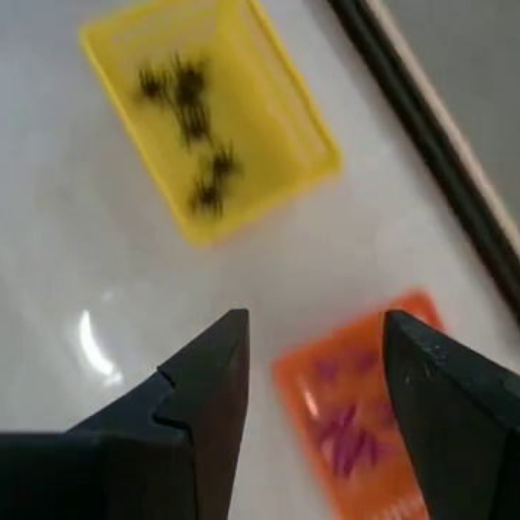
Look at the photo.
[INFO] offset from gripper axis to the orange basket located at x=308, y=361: right by 0.7 centimeters, down by 13.3 centimeters
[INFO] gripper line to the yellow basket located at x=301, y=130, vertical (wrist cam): up by 2.3 centimeters
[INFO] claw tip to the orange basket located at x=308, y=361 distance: 23.6 centimeters
